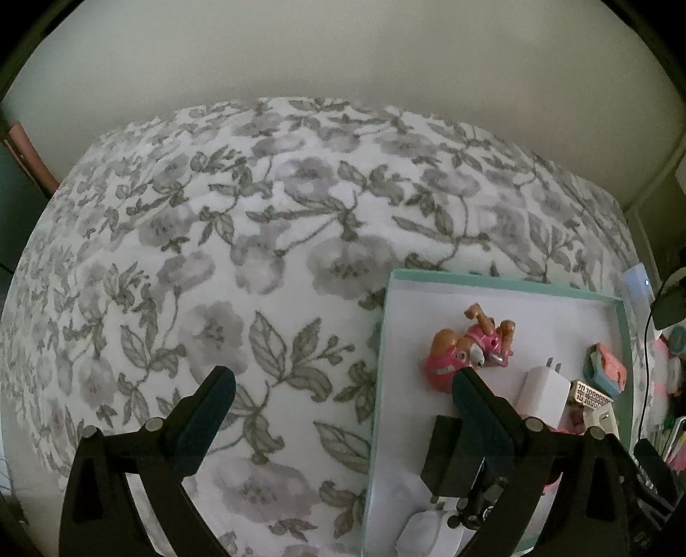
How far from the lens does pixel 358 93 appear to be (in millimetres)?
341

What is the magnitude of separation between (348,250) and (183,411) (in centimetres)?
17.3

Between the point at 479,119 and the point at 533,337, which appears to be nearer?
the point at 533,337

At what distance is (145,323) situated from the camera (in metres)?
0.20

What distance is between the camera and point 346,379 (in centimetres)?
18.3

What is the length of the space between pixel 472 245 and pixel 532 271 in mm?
75

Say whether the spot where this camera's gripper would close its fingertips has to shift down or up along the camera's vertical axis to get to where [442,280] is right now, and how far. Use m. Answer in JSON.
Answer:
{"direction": "up", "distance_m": 0.045}

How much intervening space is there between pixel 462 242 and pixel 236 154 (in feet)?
0.92

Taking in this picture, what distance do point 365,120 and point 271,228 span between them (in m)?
0.21

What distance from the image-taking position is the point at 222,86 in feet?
1.12

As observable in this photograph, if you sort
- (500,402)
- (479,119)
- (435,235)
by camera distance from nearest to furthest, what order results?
(500,402) → (435,235) → (479,119)

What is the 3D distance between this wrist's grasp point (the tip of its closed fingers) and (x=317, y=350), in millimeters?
63

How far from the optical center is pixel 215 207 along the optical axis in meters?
0.24

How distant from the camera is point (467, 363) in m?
0.15

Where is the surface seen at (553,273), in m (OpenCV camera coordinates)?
(0.225, -0.022, 0.214)

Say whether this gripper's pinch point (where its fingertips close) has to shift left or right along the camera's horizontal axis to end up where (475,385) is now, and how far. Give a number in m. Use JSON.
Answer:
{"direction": "right", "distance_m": 0.053}

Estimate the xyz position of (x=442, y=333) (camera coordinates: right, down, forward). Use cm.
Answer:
(6.5, 2.5, 16.1)

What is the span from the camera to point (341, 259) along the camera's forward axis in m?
0.21

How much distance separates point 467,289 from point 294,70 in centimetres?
42.8

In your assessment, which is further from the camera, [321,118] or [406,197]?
[321,118]

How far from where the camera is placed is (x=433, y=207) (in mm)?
236

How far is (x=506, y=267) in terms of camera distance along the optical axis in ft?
0.69

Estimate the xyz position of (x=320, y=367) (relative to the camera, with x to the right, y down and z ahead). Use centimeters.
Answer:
(-1.6, 5.3, 18.6)

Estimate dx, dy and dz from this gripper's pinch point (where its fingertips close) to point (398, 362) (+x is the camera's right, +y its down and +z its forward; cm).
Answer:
(4.1, 1.4, 5.3)

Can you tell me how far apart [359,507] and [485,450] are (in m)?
0.13

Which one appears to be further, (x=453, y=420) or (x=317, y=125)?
(x=317, y=125)

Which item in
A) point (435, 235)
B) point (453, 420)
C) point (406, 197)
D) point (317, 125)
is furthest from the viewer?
point (317, 125)
